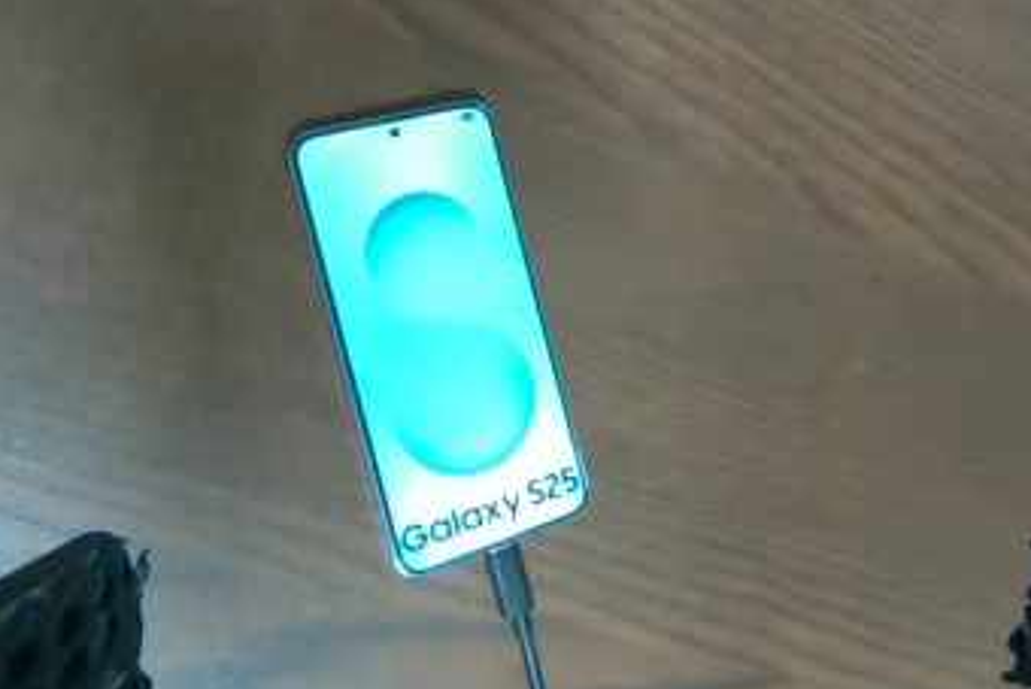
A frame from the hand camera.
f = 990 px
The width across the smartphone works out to 6.7 cm.
